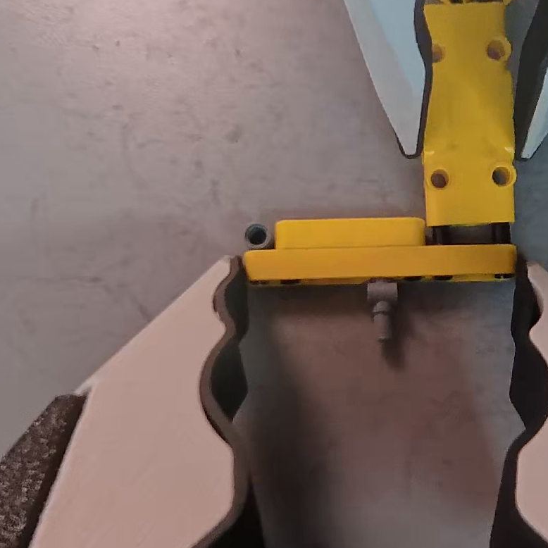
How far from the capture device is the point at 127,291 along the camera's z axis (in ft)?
0.533

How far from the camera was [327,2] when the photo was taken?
0.581 ft

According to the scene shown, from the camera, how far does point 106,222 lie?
0.169 meters

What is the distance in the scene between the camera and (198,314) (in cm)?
11.6

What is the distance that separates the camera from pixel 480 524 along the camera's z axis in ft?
0.423

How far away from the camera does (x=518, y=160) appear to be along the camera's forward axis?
0.153m
